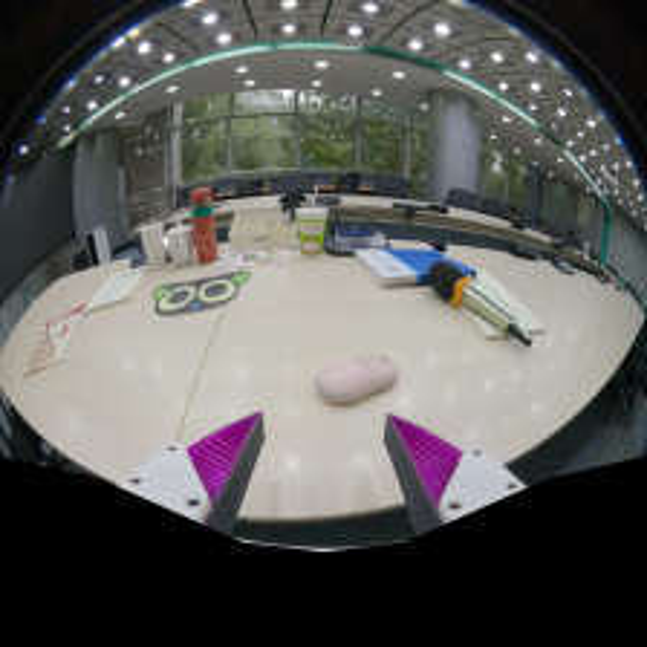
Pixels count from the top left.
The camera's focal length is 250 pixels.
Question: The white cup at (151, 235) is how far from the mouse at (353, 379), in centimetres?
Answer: Roughly 70.0 centimetres in a straight line.

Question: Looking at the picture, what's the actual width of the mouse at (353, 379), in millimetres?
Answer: Roughly 49 millimetres.

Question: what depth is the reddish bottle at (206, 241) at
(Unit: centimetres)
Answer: The camera is 63.1 centimetres from the reddish bottle at (206, 241).

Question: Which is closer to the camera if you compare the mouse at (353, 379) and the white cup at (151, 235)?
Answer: It looks like the mouse is nearer.

